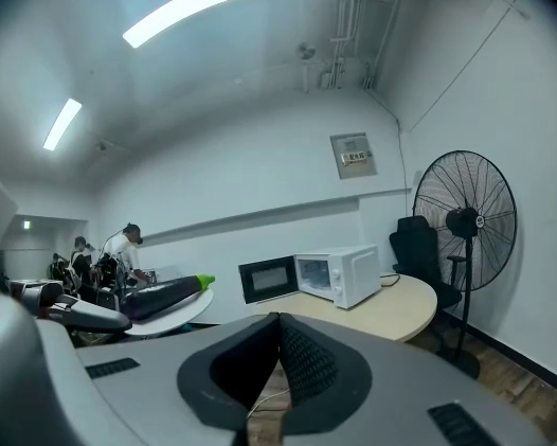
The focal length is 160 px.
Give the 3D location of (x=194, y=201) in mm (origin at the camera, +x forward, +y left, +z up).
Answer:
(1907, 1074, 281)

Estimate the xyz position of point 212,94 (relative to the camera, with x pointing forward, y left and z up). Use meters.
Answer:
(2.028, 1.016, 1.999)

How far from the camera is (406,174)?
5.212 feet

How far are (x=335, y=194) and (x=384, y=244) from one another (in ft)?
2.65

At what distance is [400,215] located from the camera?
5.223ft

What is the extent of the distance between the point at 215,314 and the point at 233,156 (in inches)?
82.09

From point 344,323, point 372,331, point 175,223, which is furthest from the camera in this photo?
point 175,223

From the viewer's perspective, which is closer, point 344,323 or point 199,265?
point 344,323

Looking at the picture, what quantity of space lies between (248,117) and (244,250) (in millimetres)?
1746

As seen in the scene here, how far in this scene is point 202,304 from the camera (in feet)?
0.70

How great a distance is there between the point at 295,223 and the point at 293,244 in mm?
248

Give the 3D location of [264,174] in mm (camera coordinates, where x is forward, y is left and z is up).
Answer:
(1806, 164, 563)

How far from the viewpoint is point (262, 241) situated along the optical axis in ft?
6.18

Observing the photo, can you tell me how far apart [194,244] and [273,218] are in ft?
3.73

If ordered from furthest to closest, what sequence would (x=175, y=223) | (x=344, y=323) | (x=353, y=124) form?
(x=175, y=223) → (x=353, y=124) → (x=344, y=323)

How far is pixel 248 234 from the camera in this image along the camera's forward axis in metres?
1.91

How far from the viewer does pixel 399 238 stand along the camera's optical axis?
1.45m

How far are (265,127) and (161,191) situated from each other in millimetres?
1694

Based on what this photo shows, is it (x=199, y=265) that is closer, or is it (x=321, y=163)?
(x=321, y=163)

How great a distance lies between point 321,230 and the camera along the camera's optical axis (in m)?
1.81

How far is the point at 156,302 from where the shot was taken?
186 mm

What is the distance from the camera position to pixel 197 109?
2.03m
